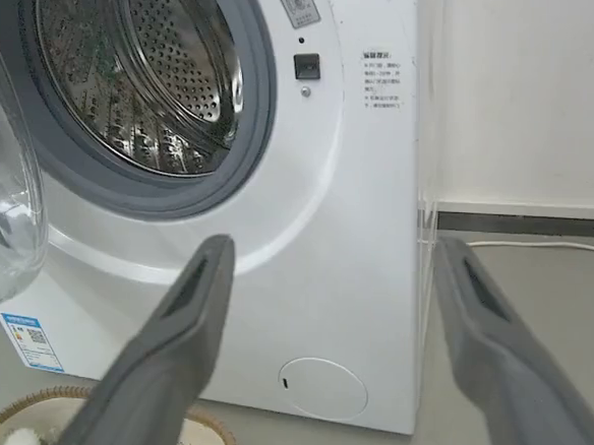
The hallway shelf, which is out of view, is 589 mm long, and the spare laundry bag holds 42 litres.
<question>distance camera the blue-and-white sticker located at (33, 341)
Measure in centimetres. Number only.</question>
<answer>74.3</answer>
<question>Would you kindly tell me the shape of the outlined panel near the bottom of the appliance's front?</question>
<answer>The outlined panel is round.</answer>
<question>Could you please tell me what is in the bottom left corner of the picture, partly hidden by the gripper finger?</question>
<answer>It is a pale, round basket-like container with a brown rim.</answer>
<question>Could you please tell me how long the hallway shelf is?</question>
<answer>589 mm</answer>
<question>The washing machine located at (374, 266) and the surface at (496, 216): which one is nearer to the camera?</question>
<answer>washing machine located at (374, 266)</answer>
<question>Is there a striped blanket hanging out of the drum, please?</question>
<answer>No, there isn't.</answer>
